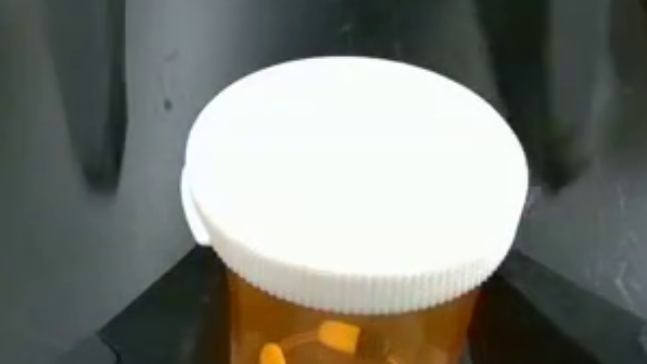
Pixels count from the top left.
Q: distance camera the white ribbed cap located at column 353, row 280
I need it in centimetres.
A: ~7.7 centimetres
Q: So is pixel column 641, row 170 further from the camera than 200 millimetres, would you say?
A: yes
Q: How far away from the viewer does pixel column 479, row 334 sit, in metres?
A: ~0.099 metres
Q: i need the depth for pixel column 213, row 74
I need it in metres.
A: ~0.337 metres
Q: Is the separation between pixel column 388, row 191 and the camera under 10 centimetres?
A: yes
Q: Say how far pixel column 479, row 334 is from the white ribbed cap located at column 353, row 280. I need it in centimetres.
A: ~3.0 centimetres
